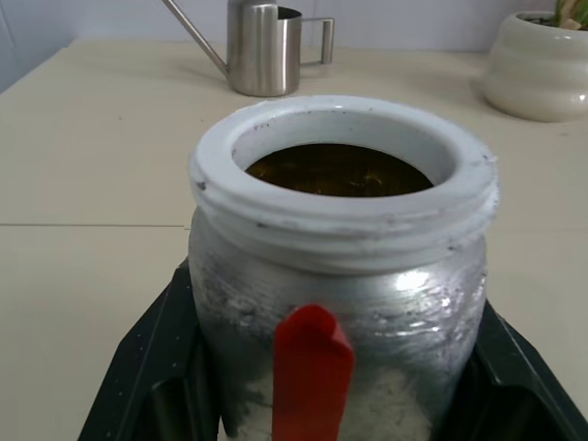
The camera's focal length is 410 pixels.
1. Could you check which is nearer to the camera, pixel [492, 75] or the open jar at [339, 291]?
the open jar at [339, 291]
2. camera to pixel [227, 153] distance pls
60 millimetres
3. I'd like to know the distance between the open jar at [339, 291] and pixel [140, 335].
34 millimetres
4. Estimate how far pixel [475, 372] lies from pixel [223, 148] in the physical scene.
51 millimetres
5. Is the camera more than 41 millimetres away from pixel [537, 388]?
yep
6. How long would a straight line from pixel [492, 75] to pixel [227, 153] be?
447 millimetres
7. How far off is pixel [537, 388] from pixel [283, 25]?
403 millimetres
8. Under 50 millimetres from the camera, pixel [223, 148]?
nope
